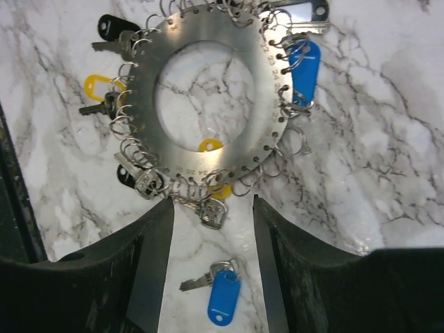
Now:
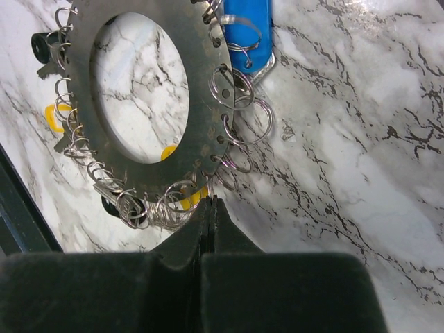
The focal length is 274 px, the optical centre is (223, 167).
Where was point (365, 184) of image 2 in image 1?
[347, 192]
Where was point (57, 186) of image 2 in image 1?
[60, 148]
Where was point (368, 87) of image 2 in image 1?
[361, 136]
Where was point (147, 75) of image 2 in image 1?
[209, 83]
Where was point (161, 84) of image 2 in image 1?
[219, 93]
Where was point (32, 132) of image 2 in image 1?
[52, 91]
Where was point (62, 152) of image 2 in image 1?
[86, 118]
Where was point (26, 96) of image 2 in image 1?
[63, 58]
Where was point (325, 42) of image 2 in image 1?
[344, 104]
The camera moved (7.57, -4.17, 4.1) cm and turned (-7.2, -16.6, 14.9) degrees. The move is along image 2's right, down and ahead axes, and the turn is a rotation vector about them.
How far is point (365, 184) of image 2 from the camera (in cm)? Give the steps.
Match in image 1: (347, 192)
Lens distortion: small
Corrected for the turn = (347, 192) rotated by (7.2, 16.6, -14.9) degrees = (459, 108)
Shift in x = 459 - 365 = 94 px
Pixels from centre = 459 - 223 = 236 px
Depth = (focal length · move right - pixels from centre · move ahead) / shift = (274 · 7.57 - 236 · 4.1) / 94 = (2074.18 - 967.6) / 94 = 1106.58 / 94 = 11.8 cm
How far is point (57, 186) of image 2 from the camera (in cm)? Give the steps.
Match in image 1: (60, 148)
Lens distortion: small
Corrected for the turn = (60, 148) rotated by (7.2, 16.6, -14.9) degrees = (149, 146)
Shift in x = 149 - 57 = 92 px
Pixels from centre = 149 - 223 = -74 px
Depth = (focal length · move right - pixels from centre · move ahead) / shift = (274 · 7.57 - (-74) · 4.1) / 92 = (2074.18 - (-303.4)) / 92 = 2377.58 / 92 = 25.8 cm
